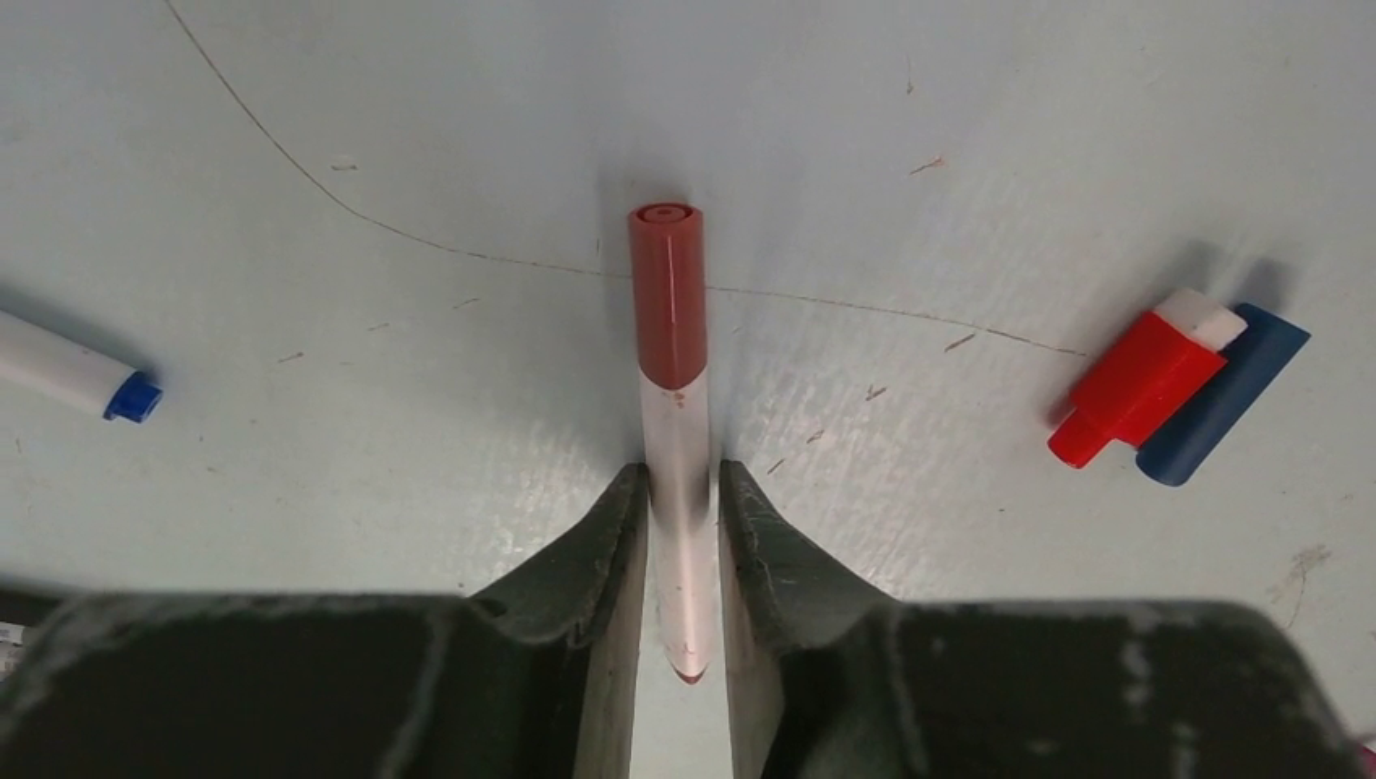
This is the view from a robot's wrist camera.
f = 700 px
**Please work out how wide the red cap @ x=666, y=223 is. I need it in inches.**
0.5 inches.

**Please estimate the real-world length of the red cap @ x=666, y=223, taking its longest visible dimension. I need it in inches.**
1.3 inches.

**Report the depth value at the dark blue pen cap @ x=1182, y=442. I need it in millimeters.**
147 millimeters.

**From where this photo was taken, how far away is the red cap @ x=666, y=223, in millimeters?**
111 millimeters.

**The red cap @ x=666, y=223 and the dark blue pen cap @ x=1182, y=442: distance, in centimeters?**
12.0 centimeters.

